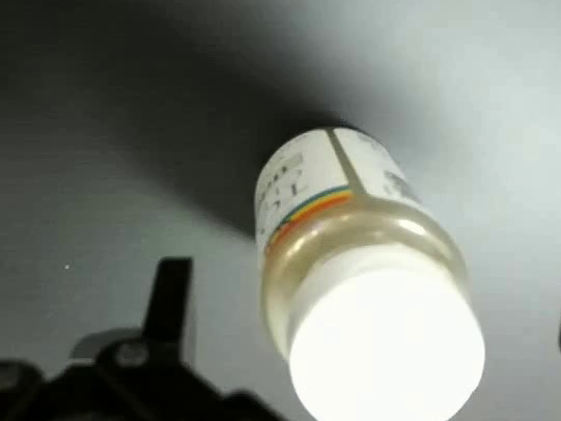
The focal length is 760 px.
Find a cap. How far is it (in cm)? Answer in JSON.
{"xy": [386, 358], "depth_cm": 16.0}
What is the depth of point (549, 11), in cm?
24.2
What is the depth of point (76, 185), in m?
0.259
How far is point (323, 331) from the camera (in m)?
0.159
